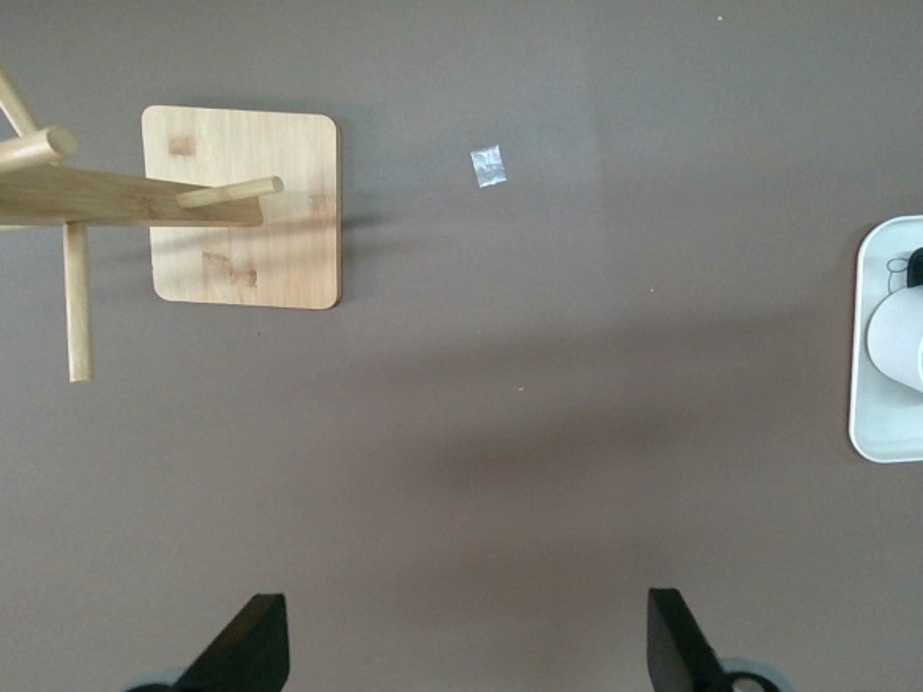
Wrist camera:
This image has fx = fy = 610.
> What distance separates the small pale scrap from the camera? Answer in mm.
507 millimetres
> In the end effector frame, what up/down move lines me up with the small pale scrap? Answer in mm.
204 millimetres up
